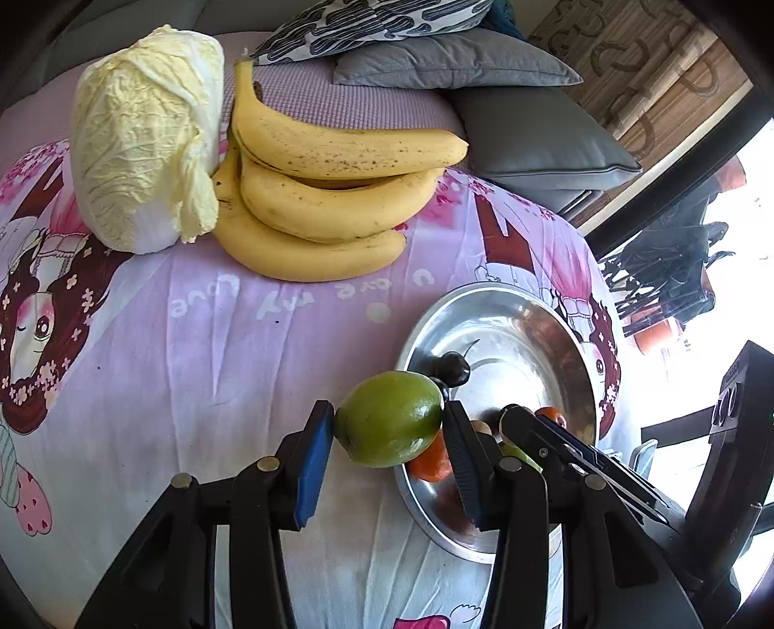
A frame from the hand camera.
If pixel rows were numbered from the bottom of the photo upward, which of the pale yellow crinkled napa cabbage or the green fruit @ (x=385, y=422) would sit on a higher-numbered row?
[A] the green fruit [B] the pale yellow crinkled napa cabbage
-> B
Is the pale yellow crinkled napa cabbage most distant from the right or left edge of the photo?
[A] left [B] right
-> B
Starting from the centre of the picture, which direction leads away from the pale yellow crinkled napa cabbage, right or left?
[A] left [B] right
-> B
If fog creeps into the image from the bottom edge, which of the green fruit @ (x=385, y=422) or the pale yellow crinkled napa cabbage is swallowed first?
[A] the pale yellow crinkled napa cabbage [B] the green fruit
-> B
